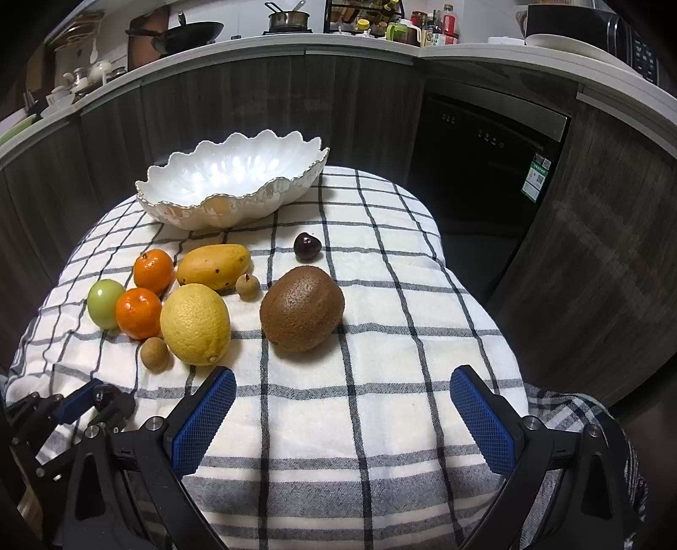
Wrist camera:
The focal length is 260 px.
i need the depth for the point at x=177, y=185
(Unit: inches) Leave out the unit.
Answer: 13.6
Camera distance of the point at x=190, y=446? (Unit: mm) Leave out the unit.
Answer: 64
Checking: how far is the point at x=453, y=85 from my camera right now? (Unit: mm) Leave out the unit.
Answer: 498
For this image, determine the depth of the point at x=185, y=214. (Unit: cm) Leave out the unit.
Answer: 23.1
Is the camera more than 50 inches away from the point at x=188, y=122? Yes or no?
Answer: No
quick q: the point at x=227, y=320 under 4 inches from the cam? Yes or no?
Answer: No
